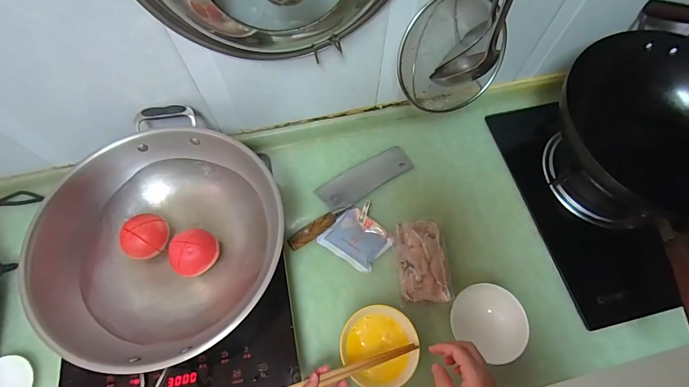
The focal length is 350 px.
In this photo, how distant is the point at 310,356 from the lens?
543 mm

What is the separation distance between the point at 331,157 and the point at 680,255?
0.546 meters

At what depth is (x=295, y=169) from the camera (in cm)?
67.2

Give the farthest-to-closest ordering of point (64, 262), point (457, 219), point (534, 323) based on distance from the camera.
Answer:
point (457, 219) → point (534, 323) → point (64, 262)

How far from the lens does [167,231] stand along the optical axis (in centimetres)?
53.4

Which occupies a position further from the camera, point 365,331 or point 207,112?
point 207,112

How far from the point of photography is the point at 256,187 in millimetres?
544

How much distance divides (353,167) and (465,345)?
0.375 metres

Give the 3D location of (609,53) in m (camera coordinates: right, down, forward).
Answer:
(0.494, -0.260, 0.651)

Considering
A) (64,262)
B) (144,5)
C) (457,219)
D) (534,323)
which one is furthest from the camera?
(457,219)

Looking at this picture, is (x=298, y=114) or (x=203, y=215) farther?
(x=298, y=114)

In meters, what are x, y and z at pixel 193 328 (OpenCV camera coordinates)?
(-0.206, 0.185, 0.476)

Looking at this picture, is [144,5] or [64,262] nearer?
[144,5]

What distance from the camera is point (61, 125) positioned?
59.9 centimetres

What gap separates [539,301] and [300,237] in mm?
417

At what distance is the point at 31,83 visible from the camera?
521 millimetres

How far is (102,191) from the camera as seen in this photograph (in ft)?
1.759

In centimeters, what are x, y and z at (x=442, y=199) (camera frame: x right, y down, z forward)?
(18.9, 1.2, 67.1)

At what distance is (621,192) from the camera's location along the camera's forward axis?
507mm

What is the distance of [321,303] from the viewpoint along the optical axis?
1.939 feet

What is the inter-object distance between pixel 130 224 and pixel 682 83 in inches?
36.31

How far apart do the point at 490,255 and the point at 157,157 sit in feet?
1.945

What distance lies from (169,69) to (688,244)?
0.759m
